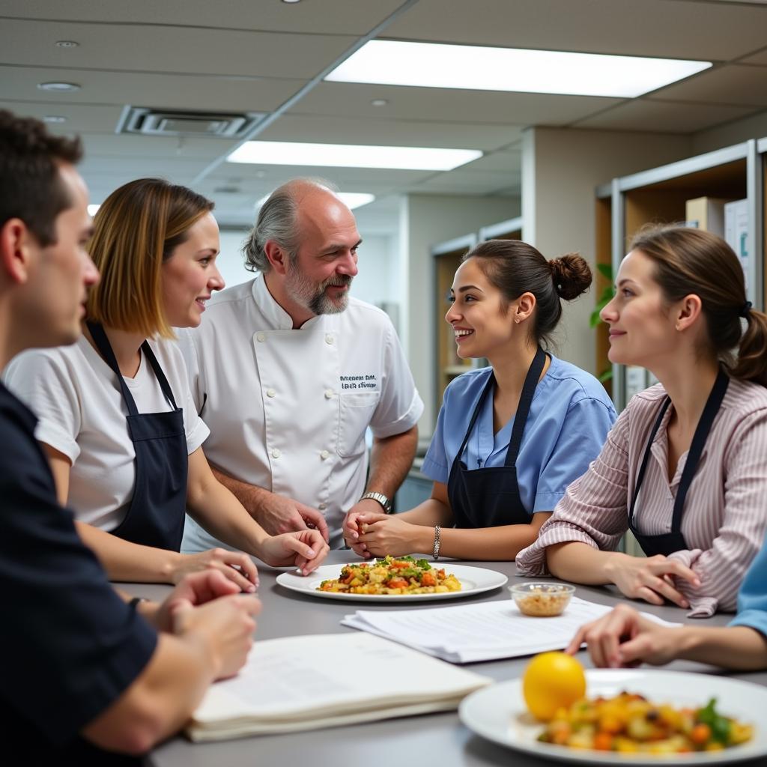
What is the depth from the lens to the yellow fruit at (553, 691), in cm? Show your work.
Edges: (552, 651), (552, 720)
True size across the view: about 7.2 cm
Size in pixels = 720 - 651 = 69 px
Focal length: about 1000 px
Distance from the camera = focal length * true size / size in pixels = 1000 * 7.2 / 69 = 104.3 cm
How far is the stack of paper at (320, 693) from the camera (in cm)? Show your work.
Edges: (193, 716), (489, 679)
True size across the view: about 34.2 cm
Size in pixels = sqrt((489 - 193)^2 + (716 - 679)^2) = 298 px
Distance from the camera = focal length * true size / size in pixels = 1000 * 34.2 / 298 = 114.8 cm
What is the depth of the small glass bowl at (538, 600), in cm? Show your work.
Edges: (510, 592), (574, 592)
True size across the view: about 10.0 cm
Size in pixels = 574 - 510 = 64 px
Distance from the camera = focal length * true size / size in pixels = 1000 * 10.0 / 64 = 156.2 cm
